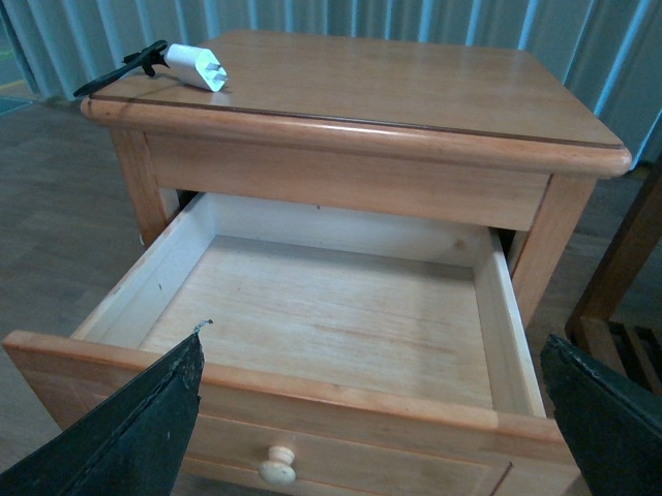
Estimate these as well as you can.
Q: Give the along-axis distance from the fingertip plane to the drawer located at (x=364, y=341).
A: 23.7 centimeters
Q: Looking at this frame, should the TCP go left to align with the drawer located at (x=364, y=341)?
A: no
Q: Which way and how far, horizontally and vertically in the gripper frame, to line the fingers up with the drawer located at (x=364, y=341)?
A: 2.4 centimeters to the right; 21.4 centimeters down
